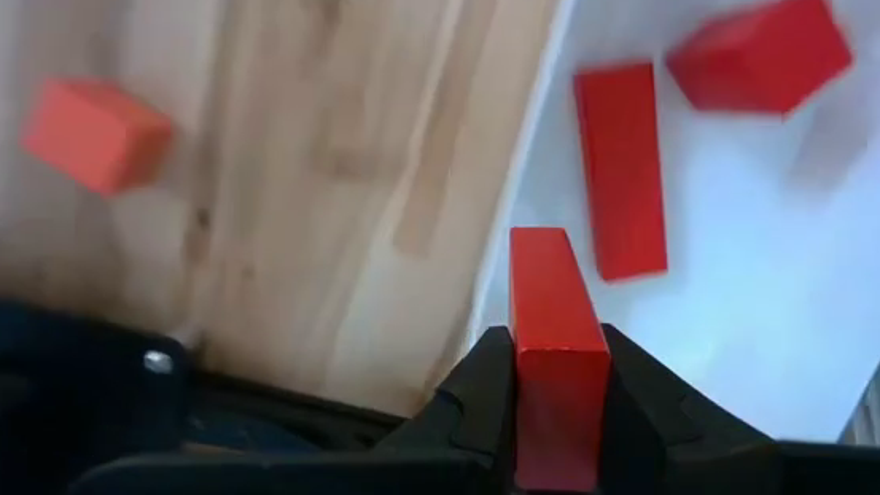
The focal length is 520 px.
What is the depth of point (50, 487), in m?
0.194
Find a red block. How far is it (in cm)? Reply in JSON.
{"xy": [552, 347], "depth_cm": 8.2}
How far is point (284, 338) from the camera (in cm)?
24.7
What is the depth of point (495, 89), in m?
0.221
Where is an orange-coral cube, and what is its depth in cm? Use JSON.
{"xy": [96, 132], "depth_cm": 18.4}
